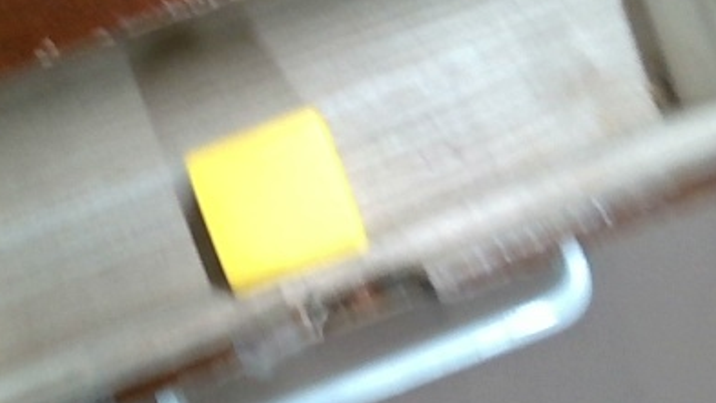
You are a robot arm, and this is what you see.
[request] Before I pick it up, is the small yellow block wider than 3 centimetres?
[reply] Yep
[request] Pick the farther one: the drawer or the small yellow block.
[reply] The drawer
